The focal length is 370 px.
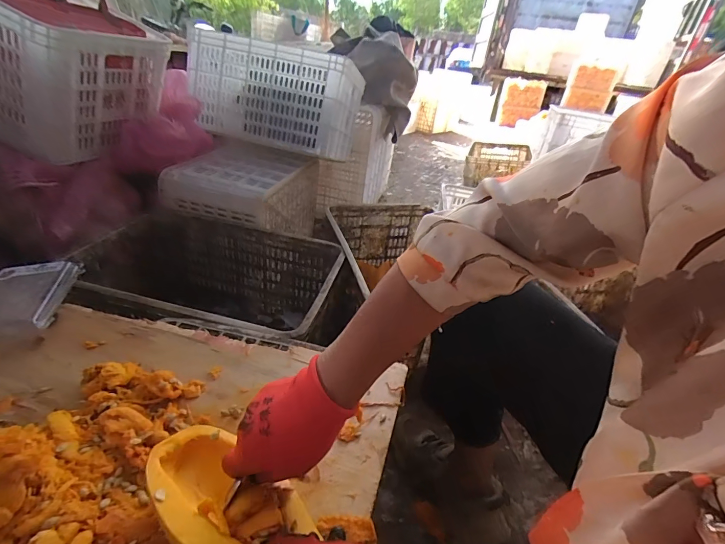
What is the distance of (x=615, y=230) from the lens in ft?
0.700

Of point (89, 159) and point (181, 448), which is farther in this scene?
point (89, 159)

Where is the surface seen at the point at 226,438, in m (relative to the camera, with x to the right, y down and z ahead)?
(-0.148, 0.181, 0.401)

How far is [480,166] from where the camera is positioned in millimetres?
1976

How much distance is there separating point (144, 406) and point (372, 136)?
1260mm

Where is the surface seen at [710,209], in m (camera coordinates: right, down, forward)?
(0.155, -0.028, 0.164)

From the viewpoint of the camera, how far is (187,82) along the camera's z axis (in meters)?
1.143

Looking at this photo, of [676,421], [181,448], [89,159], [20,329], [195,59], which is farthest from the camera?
[195,59]

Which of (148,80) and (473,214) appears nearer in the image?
(473,214)

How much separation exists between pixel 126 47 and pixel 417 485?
1.036 m

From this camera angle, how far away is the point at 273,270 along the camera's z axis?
0.958m

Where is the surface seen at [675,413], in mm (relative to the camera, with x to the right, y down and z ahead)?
(157, 71, 186)

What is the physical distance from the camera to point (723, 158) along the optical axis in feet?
0.514

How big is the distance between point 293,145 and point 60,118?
55.0 cm

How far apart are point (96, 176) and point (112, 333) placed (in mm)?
491

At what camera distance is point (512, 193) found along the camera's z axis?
0.921 ft

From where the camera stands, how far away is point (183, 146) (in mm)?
982

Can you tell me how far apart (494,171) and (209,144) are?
1.527 meters

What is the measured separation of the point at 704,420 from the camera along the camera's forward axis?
17.9 cm

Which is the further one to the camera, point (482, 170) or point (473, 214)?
point (482, 170)

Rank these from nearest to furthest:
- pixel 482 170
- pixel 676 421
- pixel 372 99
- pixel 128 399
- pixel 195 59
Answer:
pixel 676 421, pixel 128 399, pixel 195 59, pixel 372 99, pixel 482 170

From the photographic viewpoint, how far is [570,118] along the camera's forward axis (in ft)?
4.571
